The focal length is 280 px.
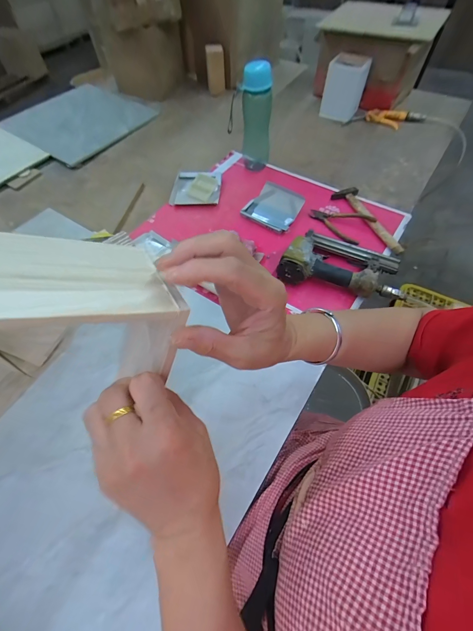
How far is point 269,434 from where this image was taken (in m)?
0.445

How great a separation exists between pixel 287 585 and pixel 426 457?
5.58 inches

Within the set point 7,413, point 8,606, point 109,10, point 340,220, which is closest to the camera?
point 8,606

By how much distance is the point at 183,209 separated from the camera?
747mm

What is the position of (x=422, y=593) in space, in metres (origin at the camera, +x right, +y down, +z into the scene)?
(0.101, 0.151, 0.150)

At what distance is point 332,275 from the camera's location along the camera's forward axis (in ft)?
1.877

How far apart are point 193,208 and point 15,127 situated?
2.637 ft

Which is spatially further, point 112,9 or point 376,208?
point 112,9

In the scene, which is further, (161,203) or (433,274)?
(433,274)

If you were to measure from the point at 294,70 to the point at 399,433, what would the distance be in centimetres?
152.6

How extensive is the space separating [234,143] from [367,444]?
1018 millimetres

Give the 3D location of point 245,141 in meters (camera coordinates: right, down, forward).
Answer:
(0.025, -0.505, 0.808)

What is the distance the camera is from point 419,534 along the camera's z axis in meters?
0.173

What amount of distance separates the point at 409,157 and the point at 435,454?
3.208 ft

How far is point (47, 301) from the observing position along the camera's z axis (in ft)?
0.492

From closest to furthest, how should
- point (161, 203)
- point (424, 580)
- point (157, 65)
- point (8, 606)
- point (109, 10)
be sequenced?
1. point (424, 580)
2. point (8, 606)
3. point (161, 203)
4. point (109, 10)
5. point (157, 65)

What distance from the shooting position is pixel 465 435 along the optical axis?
190mm

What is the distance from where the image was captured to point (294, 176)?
0.828 metres

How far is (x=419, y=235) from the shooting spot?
5.545 ft

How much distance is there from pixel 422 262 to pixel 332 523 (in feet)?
5.614

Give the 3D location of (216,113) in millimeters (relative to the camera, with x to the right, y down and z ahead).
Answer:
(-76, -774, 1064)

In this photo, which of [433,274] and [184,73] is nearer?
[184,73]

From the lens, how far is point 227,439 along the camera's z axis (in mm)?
438
